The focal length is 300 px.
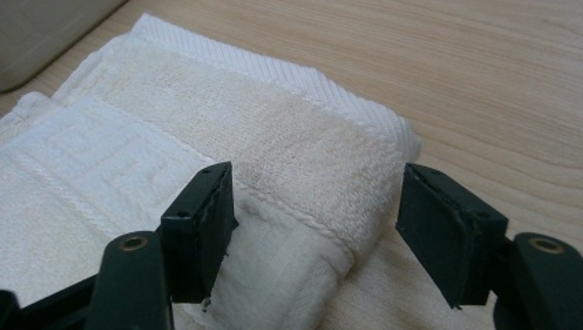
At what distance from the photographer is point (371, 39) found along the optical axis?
0.187 metres

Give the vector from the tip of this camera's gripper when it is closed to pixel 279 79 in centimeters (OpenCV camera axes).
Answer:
(-1.3, -4.1, 0.6)

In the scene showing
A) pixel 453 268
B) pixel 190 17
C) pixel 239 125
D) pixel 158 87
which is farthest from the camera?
pixel 190 17

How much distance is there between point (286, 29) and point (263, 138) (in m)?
0.127

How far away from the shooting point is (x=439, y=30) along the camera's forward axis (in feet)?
0.593

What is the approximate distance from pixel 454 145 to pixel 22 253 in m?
0.177

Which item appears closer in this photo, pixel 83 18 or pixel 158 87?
pixel 158 87

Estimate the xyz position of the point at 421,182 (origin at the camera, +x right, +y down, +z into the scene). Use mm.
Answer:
(37, 5, 84)

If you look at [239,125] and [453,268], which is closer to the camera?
[453,268]

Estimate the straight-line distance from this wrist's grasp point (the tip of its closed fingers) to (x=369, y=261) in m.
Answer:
0.040

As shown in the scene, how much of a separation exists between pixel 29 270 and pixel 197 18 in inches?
7.89

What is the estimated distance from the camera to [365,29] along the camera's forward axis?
19.2cm

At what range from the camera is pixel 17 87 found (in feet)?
0.721

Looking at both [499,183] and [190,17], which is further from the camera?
[190,17]

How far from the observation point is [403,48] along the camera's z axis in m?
0.178

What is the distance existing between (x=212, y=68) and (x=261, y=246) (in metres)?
0.083

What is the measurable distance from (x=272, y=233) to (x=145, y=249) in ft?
0.132

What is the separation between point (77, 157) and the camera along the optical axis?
0.402ft

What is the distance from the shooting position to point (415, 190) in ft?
0.283

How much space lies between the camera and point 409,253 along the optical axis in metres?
0.119

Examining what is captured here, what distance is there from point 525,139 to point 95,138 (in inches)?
7.58

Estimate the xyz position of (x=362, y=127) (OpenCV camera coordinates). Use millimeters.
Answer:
(25, -13, 105)

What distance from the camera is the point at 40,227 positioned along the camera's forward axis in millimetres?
105

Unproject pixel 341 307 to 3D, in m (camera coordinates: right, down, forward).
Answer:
(0.019, 0.054, 0.113)

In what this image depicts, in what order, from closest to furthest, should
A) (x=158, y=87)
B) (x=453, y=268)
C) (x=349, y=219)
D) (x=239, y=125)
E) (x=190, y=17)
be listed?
(x=453, y=268) < (x=349, y=219) < (x=239, y=125) < (x=158, y=87) < (x=190, y=17)

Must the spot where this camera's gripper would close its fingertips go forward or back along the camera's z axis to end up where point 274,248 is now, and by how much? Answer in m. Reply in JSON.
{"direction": "back", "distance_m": 0.022}

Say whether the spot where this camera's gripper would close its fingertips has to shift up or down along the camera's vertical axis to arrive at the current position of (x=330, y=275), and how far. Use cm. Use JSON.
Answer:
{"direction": "down", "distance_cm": 2.7}
